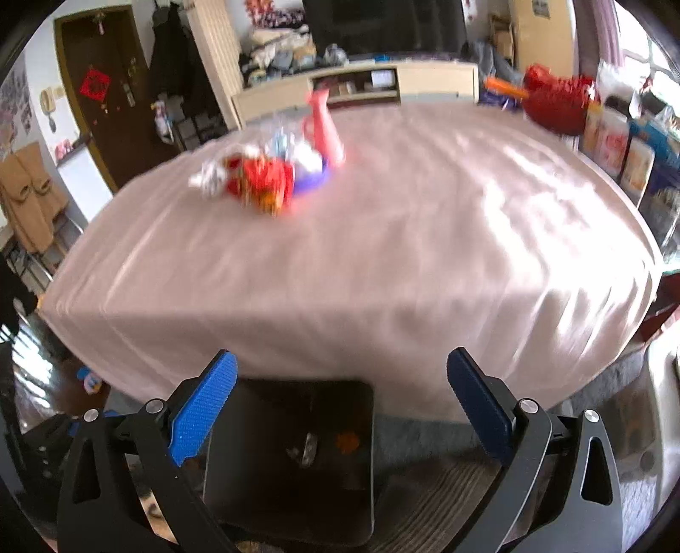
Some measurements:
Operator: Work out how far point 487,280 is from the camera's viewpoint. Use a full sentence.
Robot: Point 487,280 lies at roughly 14.3 centimetres from the camera.
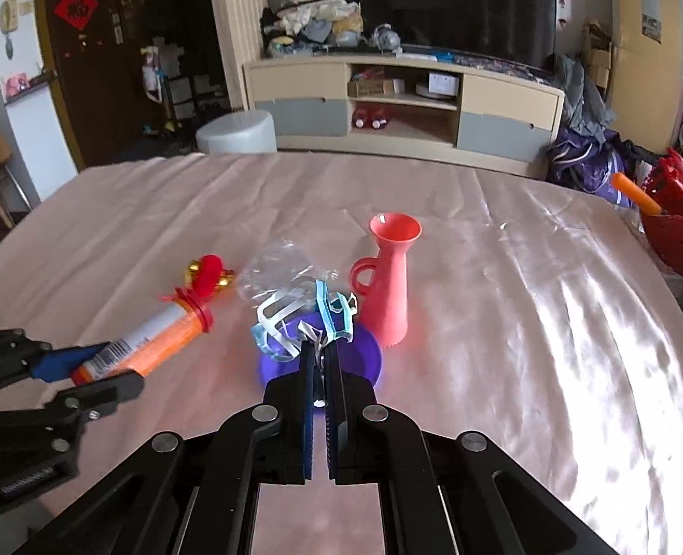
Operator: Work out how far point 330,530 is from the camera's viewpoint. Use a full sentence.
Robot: Point 330,530 lies at roughly 13.0 centimetres from the camera.
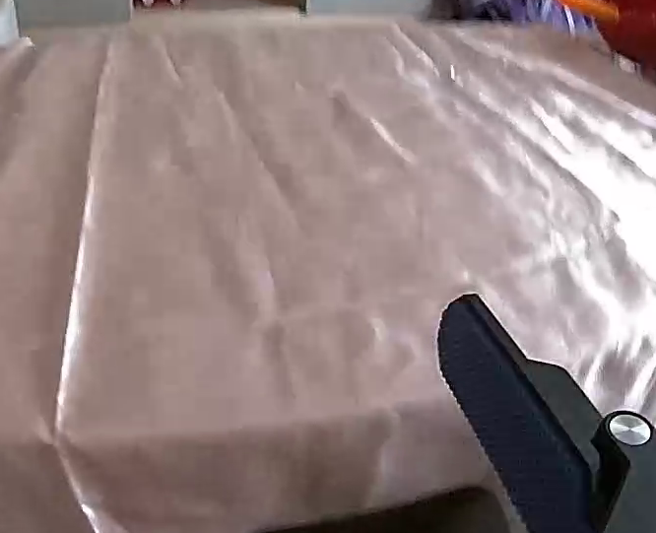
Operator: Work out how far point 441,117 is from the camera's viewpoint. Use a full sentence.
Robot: Point 441,117 lies at roughly 53.9 centimetres from the camera.
